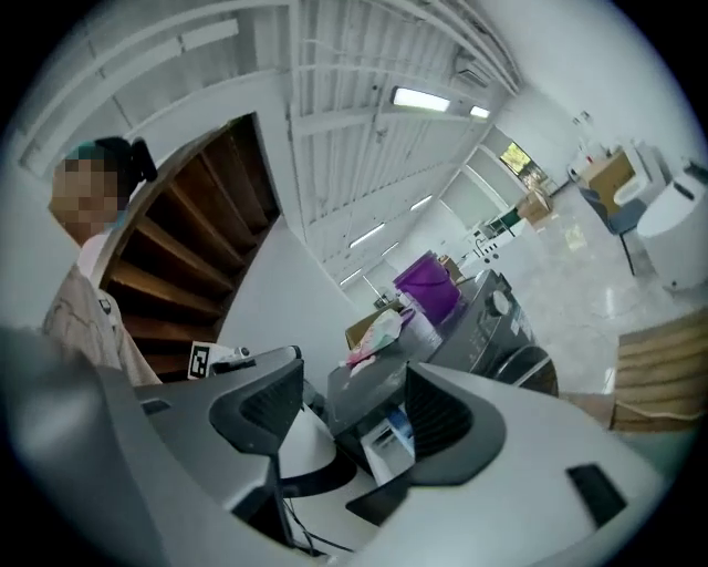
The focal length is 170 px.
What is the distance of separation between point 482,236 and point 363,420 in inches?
235.86

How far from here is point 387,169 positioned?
273.8 cm

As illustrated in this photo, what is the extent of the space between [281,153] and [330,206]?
152.7cm

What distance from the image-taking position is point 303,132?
1.111 m

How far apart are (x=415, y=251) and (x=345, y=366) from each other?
549.7 cm

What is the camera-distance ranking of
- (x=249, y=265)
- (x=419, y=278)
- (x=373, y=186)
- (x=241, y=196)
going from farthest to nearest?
(x=373, y=186)
(x=249, y=265)
(x=241, y=196)
(x=419, y=278)

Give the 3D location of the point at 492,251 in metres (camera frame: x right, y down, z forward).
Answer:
(2.247, -0.490, 2.239)

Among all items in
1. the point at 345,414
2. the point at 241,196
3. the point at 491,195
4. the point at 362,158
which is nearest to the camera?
the point at 345,414

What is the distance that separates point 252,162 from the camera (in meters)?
1.147

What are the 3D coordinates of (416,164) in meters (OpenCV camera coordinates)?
(1.368, -2.593, 3.117)

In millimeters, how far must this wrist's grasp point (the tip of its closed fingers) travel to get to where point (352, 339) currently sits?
1061

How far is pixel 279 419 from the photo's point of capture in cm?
6.6

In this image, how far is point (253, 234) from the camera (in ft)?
5.588

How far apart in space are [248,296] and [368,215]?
122.74 inches

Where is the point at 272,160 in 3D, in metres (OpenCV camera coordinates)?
(-0.669, -1.002, 1.113)

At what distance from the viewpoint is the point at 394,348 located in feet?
1.574

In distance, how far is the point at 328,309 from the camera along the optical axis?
1.768 metres

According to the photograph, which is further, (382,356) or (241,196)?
(241,196)

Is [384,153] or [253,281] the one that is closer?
[253,281]

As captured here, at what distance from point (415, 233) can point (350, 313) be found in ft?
15.815

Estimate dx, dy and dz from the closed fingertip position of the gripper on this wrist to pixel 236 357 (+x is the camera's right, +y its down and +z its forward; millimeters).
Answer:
(-187, 70, 122)

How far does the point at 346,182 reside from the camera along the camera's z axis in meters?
2.365

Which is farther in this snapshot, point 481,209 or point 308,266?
point 481,209

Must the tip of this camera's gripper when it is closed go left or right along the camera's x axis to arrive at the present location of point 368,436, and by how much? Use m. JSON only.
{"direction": "right", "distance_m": 0.034}

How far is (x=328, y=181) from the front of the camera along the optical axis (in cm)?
209.8

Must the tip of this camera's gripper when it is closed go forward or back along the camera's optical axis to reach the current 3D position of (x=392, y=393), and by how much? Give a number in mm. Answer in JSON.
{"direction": "forward", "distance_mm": 167}

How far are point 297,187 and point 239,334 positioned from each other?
1.613 metres
